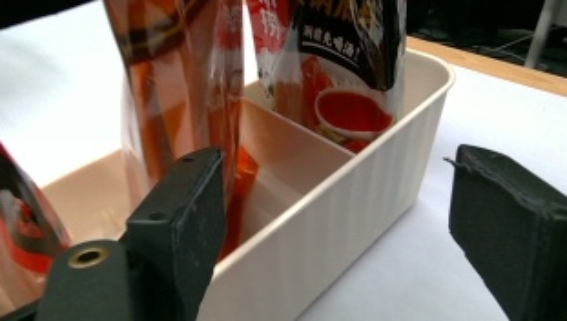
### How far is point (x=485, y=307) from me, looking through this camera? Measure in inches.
Close to 8 in.

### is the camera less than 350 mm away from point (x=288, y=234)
yes

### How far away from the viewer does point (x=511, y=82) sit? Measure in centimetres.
Point (x=511, y=82) sits about 36 cm away.

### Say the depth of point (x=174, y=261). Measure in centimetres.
Close to 7 cm.

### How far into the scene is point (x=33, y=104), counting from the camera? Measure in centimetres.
39 cm or so.

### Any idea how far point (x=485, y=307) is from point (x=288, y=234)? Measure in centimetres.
approx 13 cm

